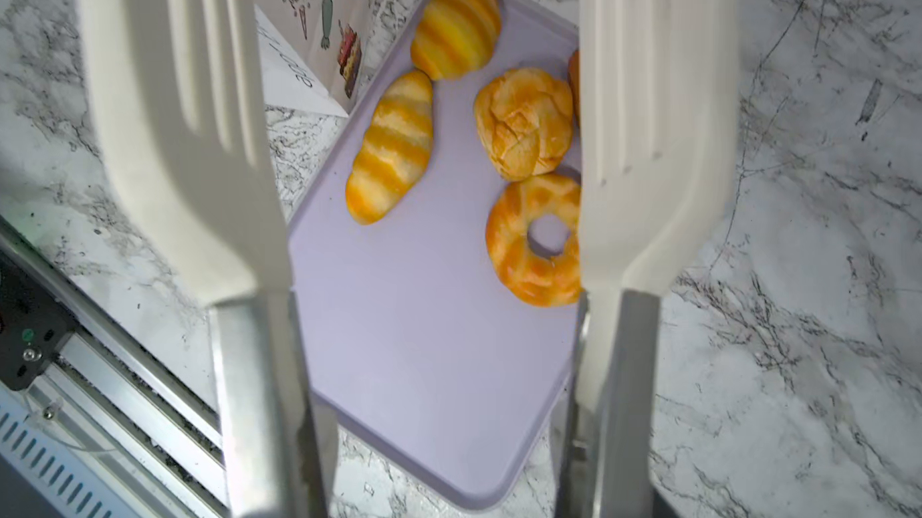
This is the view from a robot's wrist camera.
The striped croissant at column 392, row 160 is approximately 56 mm in width.
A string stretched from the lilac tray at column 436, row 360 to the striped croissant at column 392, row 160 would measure 163 mm.
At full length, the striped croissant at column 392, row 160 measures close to 130 mm.
